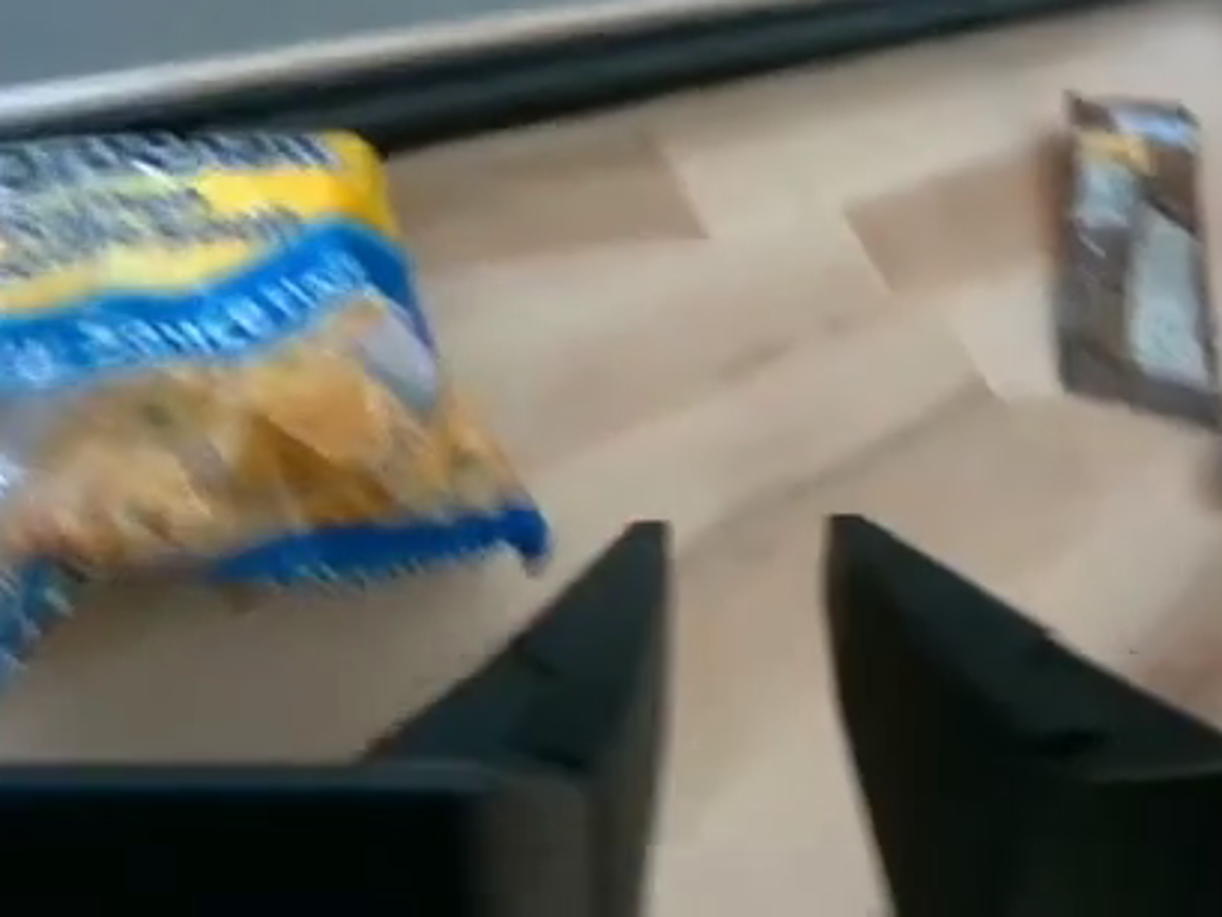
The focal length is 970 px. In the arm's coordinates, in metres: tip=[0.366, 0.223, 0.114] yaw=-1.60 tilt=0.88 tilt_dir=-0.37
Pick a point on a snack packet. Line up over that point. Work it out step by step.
Snack packet: pixel (70, 362)
Where the gripper would land: (494, 711)
Gap right in the picture ≈ -0.087 m
Gap up in the picture ≈ 0.042 m
Picture right, in the arm's axes = (cos(yaw), sin(yaw)) = (cos(-1.60), sin(-1.60)) = (-0.029, -1.000)
Picture up, in the arm's axes = (-sin(yaw), cos(yaw)) = (1.000, -0.029)
Move = gap right × picture right + gap up × picture up = -0.087 × (-0.029, -1.000) + 0.042 × (1.000, -0.029) = (0.045, 0.086) m
Goal = tip + move = (0.366, 0.223) + (0.045, 0.086) = (0.411, 0.309) m
Distance to move = √(0.045² + 0.086²) = 0.097 m
Already lined up (within 0.02 m)? 0.097 ≥ 0.02, so no
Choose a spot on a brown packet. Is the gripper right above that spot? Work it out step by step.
Brown packet: pixel (1139, 359)
Where the gripper would land: (494, 711)
Gap right in the picture ≈ 0.220 m
Gap up in the picture ≈ 0.129 m
Picture right, in the arm's axes = (cos(yaw), sin(yaw)) = (cos(-1.60), sin(-1.60)) = (-0.029, -1.000)
Picture up, in the arm's axes = (-sin(yaw), cos(yaw)) = (1.000, -0.029)
Move = gap right × picture right + gap up × picture up = 0.220 × (-0.029, -1.000) + 0.129 × (1.000, -0.029) = (0.123, -0.224) m
Goal = tip + move = (0.366, 0.223) + (0.123, -0.224) = (0.489, -0.001) m
Distance to move = √(0.123² + (-0.224)²) = 0.256 m
Lined up (within 0.02 m)? 0.256 ≥ 0.02, so no
